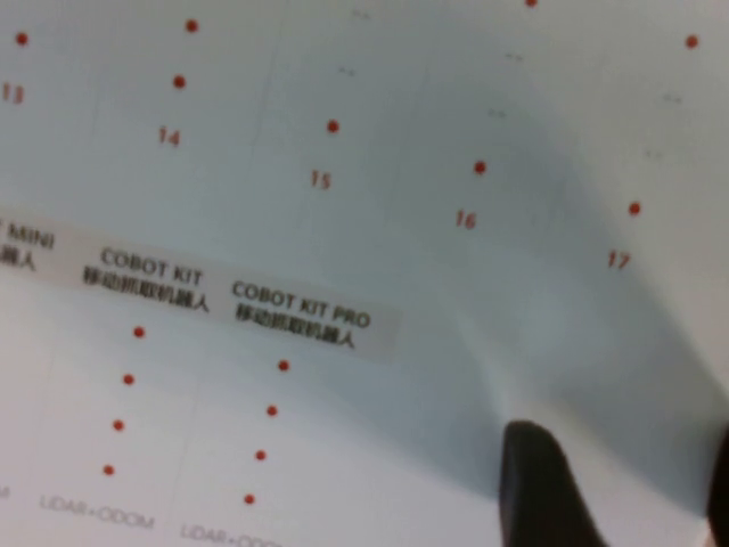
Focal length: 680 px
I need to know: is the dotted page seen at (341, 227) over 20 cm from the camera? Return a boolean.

false

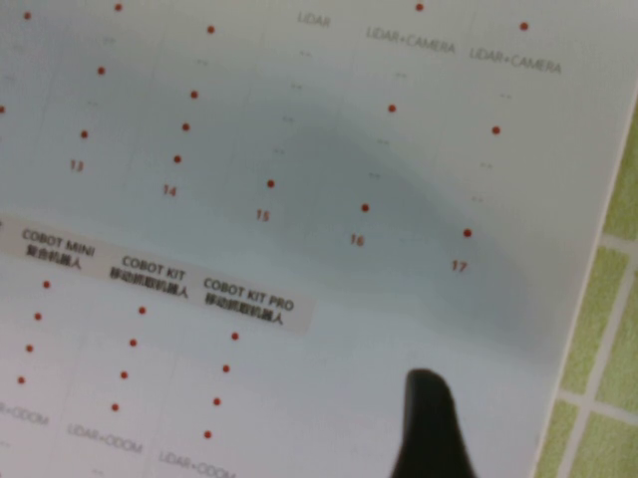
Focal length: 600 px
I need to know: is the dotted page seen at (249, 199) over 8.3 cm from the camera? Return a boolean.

true

